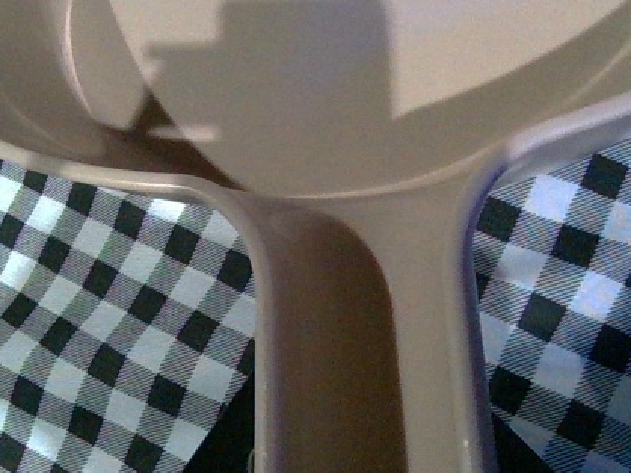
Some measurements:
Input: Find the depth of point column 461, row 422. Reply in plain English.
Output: Point column 461, row 422 appears at a camera distance of 0.072 m.
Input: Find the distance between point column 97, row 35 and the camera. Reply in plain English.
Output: Looking through the camera, point column 97, row 35 is about 0.179 m away.
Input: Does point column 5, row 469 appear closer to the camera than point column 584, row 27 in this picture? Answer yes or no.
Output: no
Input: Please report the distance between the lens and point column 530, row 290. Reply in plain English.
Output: Point column 530, row 290 lies at roughly 0.157 m from the camera.
